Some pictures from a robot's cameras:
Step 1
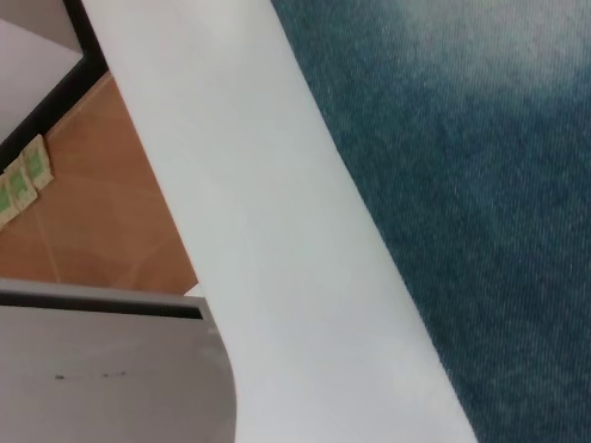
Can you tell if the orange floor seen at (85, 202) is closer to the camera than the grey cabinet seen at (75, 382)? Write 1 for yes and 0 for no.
0
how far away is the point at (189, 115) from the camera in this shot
Roughly 29.5 centimetres.
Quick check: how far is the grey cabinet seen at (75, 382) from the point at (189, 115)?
Roughly 30.1 centimetres.
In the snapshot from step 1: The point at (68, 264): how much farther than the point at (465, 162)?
Roughly 123.7 centimetres.
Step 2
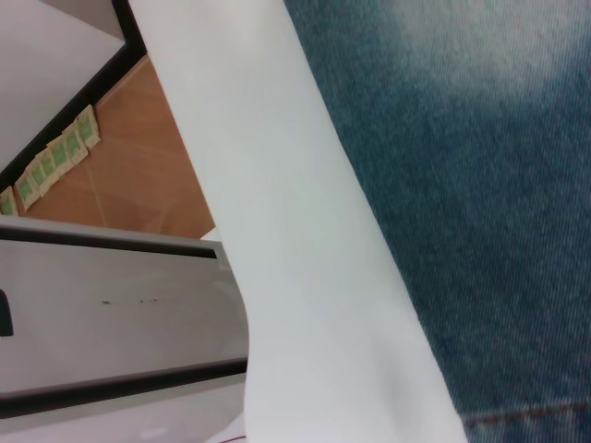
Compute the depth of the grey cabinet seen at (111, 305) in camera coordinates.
Roughly 51.0 centimetres.
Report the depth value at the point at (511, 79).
Roughly 20.4 centimetres.
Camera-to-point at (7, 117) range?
Roughly 146.8 centimetres.
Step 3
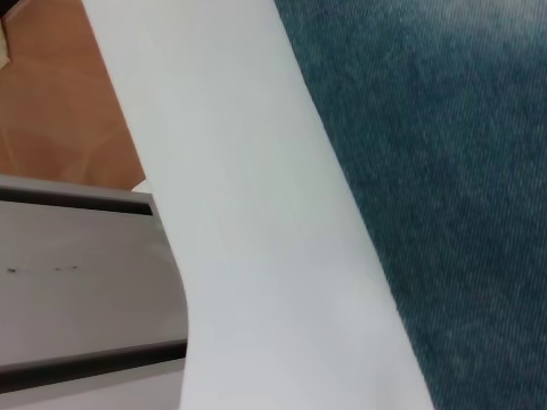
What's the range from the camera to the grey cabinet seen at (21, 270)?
Roughly 51.0 centimetres.
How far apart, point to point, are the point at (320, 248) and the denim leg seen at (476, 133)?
Roughly 6.1 centimetres.
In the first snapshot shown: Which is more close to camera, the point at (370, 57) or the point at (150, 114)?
The point at (370, 57).
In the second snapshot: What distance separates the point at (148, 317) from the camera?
Roughly 53.6 centimetres.
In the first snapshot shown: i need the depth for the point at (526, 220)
Roughly 21.2 centimetres.
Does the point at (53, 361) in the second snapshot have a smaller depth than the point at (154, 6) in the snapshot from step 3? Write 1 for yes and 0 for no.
0
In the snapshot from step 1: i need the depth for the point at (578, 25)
Roughly 21.3 centimetres.
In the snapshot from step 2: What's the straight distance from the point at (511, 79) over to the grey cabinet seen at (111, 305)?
Roughly 41.4 centimetres.
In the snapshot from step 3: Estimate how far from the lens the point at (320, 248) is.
Roughly 22.5 centimetres.
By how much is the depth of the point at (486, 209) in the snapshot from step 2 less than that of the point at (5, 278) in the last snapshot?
29.2 centimetres.
